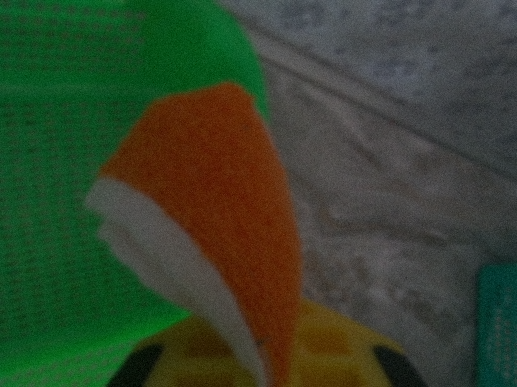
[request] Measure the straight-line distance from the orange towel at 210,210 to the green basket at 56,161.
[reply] 23.3 cm
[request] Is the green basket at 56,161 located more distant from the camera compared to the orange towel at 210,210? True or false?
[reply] True
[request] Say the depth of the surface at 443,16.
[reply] 24.6 cm
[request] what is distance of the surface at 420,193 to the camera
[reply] 39.2 cm
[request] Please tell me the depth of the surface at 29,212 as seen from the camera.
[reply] 22.8 cm
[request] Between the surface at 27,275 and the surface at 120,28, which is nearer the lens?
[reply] The surface at 120,28
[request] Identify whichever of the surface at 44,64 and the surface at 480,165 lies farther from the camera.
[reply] The surface at 480,165
